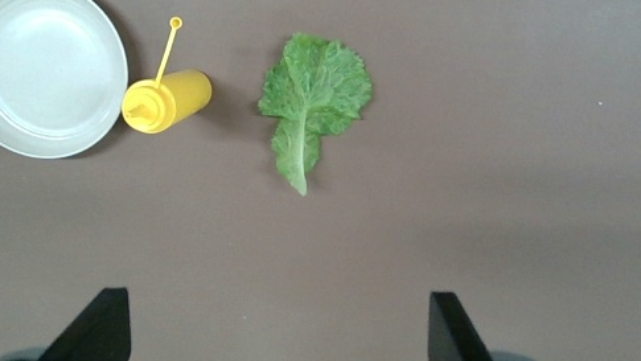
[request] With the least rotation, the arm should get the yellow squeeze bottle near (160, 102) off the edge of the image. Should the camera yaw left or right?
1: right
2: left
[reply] 1
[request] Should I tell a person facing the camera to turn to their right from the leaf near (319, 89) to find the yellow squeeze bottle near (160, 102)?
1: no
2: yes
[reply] 2
